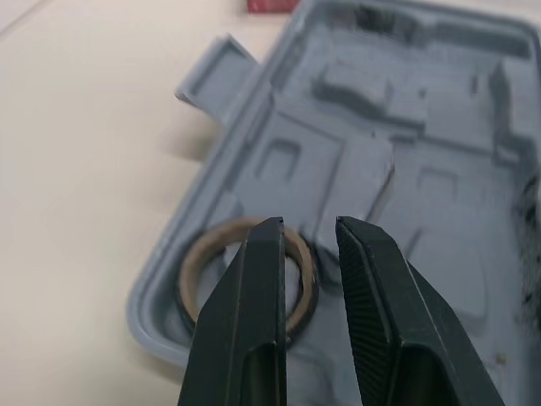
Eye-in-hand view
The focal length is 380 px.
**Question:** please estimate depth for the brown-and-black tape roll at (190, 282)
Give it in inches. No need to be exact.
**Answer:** Estimated at 4 inches.

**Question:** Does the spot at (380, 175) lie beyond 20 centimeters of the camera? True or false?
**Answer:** False

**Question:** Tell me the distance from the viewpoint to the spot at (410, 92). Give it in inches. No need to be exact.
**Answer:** Estimated at 7 inches.

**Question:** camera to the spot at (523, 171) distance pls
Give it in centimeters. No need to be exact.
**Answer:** It's about 14 centimeters away.

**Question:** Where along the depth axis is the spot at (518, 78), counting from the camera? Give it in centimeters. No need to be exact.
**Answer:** Estimated at 17 centimeters.

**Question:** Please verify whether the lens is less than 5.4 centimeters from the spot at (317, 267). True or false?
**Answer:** False

